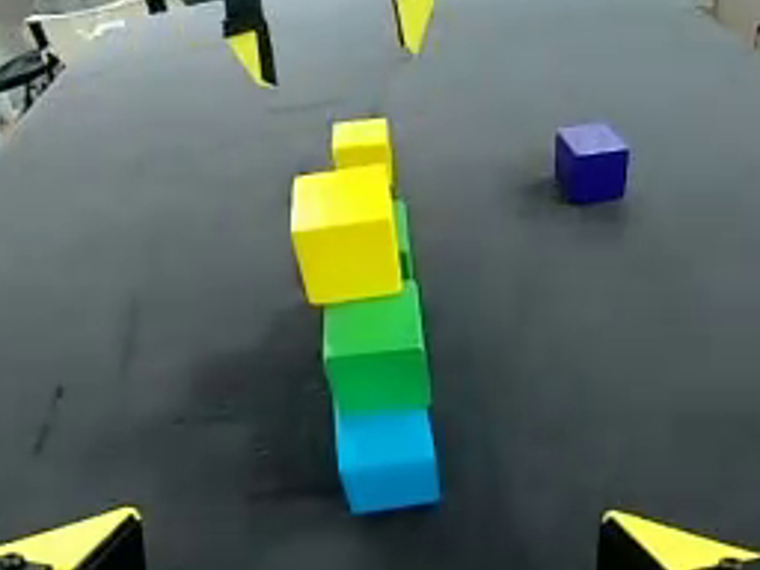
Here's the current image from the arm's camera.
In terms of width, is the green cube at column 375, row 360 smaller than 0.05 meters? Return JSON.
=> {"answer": true}
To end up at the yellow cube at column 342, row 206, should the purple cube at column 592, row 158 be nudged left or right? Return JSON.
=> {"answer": "left"}
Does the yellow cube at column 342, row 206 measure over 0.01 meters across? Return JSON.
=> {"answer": true}
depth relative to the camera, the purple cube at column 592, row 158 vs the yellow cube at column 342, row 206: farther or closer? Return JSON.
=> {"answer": "farther"}
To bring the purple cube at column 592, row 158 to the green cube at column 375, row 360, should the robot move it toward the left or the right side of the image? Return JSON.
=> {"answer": "left"}
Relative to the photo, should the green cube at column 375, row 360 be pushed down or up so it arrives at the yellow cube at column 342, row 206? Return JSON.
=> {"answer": "up"}
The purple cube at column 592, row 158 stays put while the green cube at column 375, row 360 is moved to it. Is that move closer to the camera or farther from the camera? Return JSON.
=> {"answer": "farther"}
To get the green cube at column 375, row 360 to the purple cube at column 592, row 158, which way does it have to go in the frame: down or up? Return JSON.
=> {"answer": "up"}
